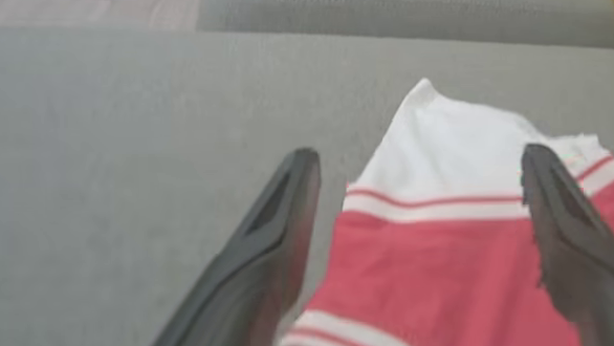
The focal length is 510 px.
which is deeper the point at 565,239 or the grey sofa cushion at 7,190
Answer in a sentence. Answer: The grey sofa cushion at 7,190 lies farther out.
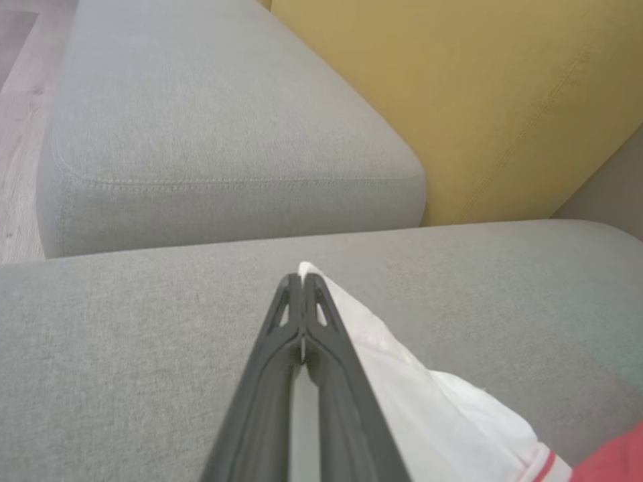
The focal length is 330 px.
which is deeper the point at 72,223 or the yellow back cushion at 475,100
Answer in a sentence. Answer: The yellow back cushion at 475,100 lies farther out.
